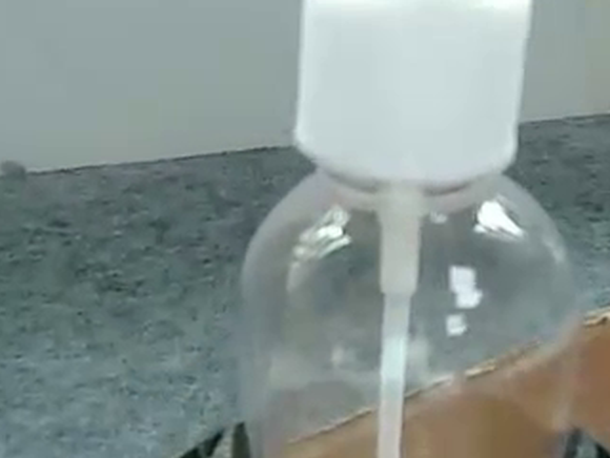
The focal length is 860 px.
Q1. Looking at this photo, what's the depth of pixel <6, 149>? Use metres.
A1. Close to 0.334 metres.

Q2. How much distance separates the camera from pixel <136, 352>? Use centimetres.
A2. 23.4 centimetres.

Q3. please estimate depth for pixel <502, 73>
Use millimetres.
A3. About 81 millimetres.

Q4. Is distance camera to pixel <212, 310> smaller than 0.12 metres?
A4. no

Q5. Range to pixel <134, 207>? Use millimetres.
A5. Approximately 303 millimetres.

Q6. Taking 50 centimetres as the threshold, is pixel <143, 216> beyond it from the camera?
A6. no

